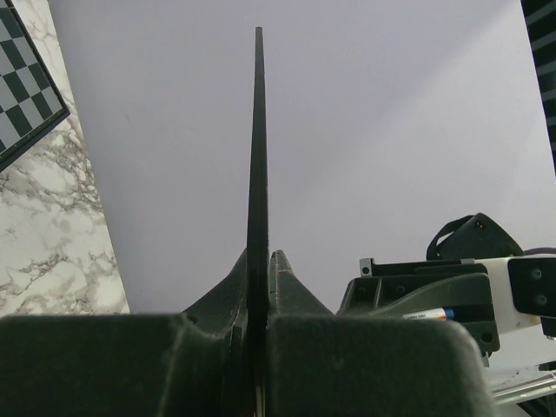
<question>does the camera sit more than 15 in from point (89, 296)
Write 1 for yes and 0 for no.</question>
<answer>1</answer>
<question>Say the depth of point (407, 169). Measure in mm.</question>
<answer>about 717 mm</answer>
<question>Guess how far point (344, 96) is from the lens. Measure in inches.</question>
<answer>about 28.0 in</answer>
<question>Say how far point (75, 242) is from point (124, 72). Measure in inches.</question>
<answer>about 14.6 in</answer>
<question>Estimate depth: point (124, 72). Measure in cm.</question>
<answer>about 69.4 cm</answer>
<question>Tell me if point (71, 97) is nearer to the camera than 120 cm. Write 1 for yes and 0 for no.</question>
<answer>1</answer>
